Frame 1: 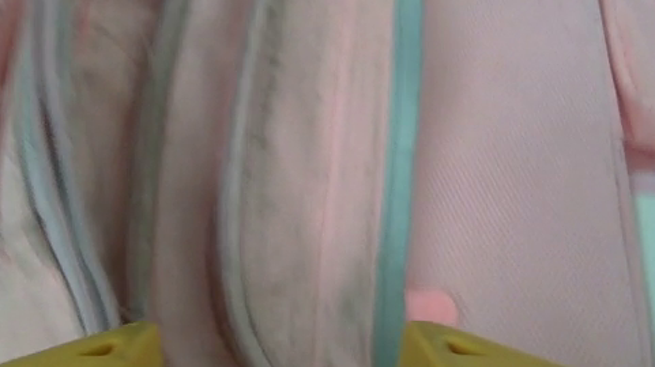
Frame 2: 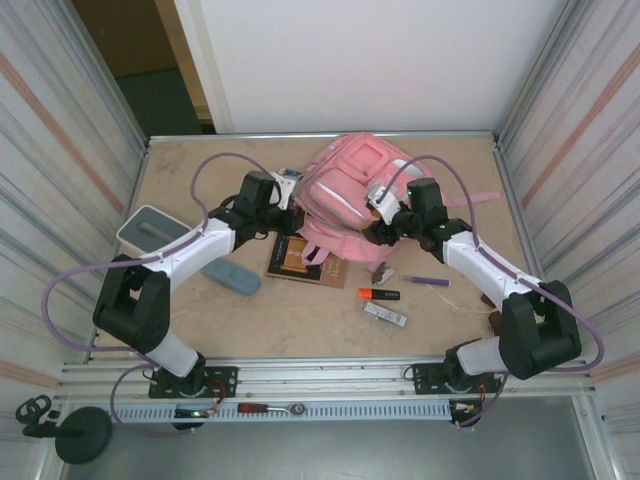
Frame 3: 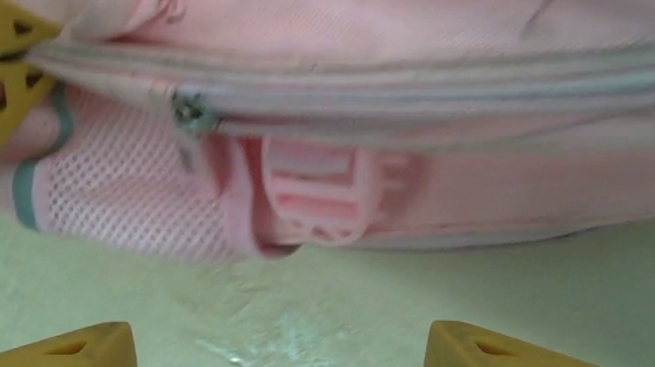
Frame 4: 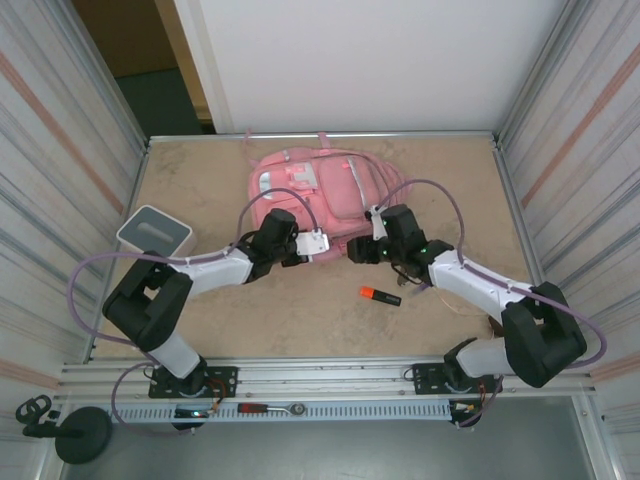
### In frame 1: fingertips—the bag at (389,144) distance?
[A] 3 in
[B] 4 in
B

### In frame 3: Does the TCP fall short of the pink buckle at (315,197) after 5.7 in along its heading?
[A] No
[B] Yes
A

